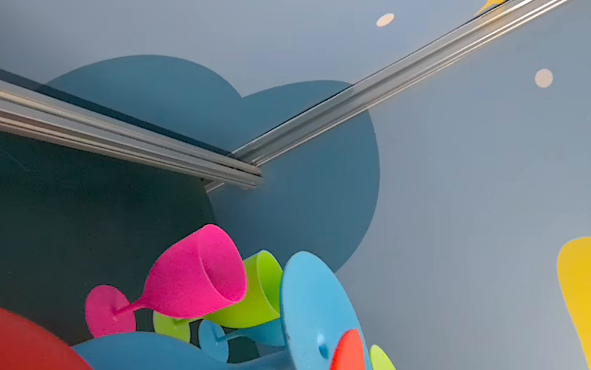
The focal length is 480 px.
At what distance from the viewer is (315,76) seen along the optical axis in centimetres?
75.4

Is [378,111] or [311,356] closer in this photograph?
[311,356]

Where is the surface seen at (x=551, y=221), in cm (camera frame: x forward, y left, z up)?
(72.8, -39.3, -5.6)

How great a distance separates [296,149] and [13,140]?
46.9cm

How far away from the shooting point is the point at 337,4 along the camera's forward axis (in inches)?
23.48

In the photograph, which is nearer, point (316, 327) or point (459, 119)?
point (316, 327)

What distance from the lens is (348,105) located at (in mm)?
840

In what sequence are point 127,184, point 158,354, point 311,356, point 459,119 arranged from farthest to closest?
point 459,119, point 127,184, point 158,354, point 311,356

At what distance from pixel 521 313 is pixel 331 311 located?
0.65 metres

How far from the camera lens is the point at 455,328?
0.76m

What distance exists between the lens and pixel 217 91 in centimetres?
67.7

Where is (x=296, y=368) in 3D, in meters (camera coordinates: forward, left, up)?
(0.158, 0.000, -0.060)

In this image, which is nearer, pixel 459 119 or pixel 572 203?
pixel 572 203

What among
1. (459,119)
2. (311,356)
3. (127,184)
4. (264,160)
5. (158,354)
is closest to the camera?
(311,356)

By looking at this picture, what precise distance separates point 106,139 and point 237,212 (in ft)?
1.31

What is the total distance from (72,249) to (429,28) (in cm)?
56.9

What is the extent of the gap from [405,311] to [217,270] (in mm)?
395

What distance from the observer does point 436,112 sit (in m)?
0.80

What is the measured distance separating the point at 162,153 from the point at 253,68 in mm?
158

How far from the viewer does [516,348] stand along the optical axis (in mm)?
729

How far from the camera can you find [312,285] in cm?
19.4

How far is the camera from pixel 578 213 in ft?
2.35

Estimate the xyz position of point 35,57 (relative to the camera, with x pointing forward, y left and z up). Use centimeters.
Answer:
(48.8, 25.0, 11.0)
